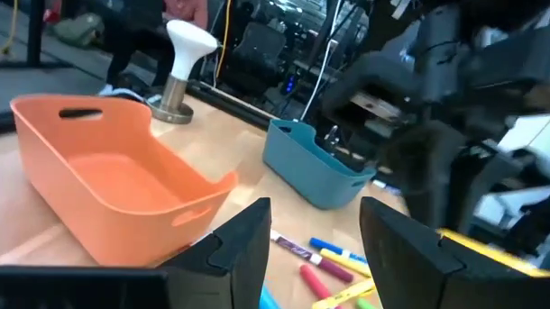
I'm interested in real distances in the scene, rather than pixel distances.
What distance separates the point at (x=62, y=136) from the point at (x=130, y=160)?
Approximately 7.8 centimeters
I need to know: is the point at (x=281, y=59) over 500 centimeters from the camera? Yes or no?
No
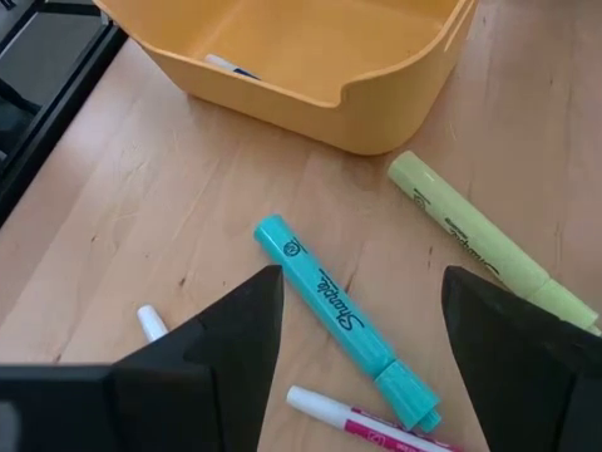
What distance separates the yellow bin at (x=299, y=63) from the pale yellow highlighter at (x=492, y=245)?
Approximately 17.7 centimeters
I need to know: is the pale yellow highlighter at (x=492, y=245) over 30 centimeters from the camera? Yes or no?
No
